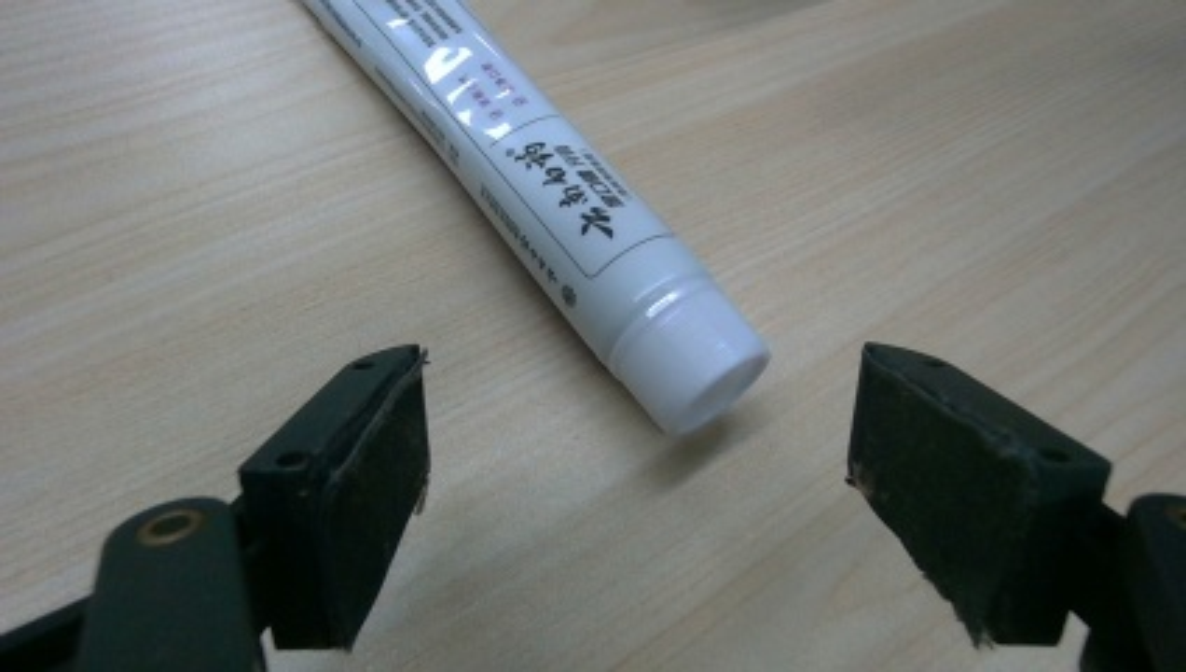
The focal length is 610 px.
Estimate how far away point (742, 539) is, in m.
0.124
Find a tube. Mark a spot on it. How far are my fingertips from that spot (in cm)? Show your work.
Where the fingertips would meet: pixel (644, 376), depth ≈ 11.4 cm
Tube: pixel (616, 275), depth ≈ 12.3 cm
Ahead = object depth − fingertip depth = 12.3 − 11.4 = 0.9 cm
Right of the fingertips ≈ -0.5 cm
Down from the fingertips ≈ -2.0 cm
Distance = √(ahead² + right² + down²) = √(0.9² + (-0.5)² + (-2.0)²) = 2.2 cm
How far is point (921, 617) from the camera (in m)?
0.120
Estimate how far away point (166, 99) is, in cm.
17.1
